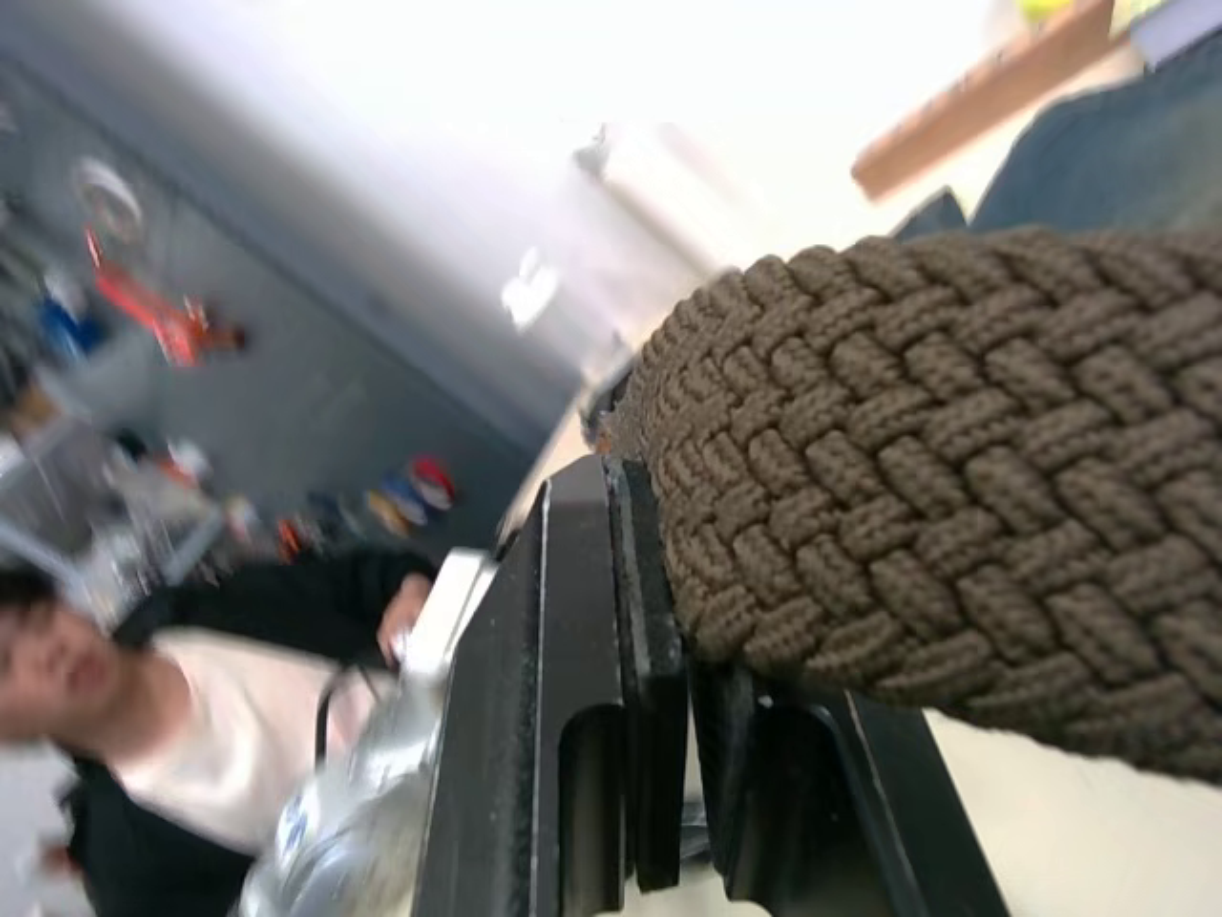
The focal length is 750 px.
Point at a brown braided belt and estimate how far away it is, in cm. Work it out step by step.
Location: (930, 457)
Opposite edges: (914, 243), (914, 703)
Span in pixels = 703 - 243 = 460 px
Real span ~ 3.6 cm
Depth = focal length * real span / span in pixels = 750 * 3.6 / 460 = 5.9 cm
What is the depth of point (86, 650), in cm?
81.9
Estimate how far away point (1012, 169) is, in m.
0.452
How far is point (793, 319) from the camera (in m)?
0.062
